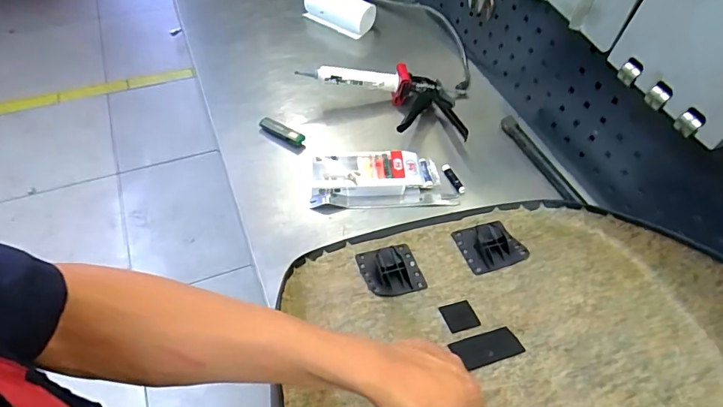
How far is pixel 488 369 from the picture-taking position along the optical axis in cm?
49.6

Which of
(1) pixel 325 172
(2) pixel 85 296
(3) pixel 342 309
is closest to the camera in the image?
(2) pixel 85 296

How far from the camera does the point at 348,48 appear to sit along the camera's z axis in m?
0.922

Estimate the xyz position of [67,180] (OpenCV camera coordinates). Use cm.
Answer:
(-109.2, -8.5, 168.1)

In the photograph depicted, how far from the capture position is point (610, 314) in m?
0.533

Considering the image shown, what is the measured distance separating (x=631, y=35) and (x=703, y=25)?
0.075 meters

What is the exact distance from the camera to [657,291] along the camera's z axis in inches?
21.56

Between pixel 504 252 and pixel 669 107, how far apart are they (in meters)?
0.254

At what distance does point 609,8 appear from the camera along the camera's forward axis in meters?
0.534

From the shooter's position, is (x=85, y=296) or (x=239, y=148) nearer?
(x=85, y=296)

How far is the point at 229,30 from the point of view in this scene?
0.881m

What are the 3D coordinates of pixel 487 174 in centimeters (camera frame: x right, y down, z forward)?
(21.8, -5.0, 78.4)

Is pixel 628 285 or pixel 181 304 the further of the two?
pixel 628 285

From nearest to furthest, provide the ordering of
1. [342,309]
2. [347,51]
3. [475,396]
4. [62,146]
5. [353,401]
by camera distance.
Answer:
[475,396] → [353,401] → [342,309] → [347,51] → [62,146]

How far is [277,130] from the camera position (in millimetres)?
743

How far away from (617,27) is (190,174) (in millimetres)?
1531

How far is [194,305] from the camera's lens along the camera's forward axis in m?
0.326

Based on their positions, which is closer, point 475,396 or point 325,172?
point 475,396

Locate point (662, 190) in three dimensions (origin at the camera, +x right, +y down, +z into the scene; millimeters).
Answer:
(391, -17, 586)

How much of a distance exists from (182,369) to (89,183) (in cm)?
162.9

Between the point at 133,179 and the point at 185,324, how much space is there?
5.200ft

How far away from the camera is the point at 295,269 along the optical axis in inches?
22.95

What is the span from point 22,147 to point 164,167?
54.2 centimetres
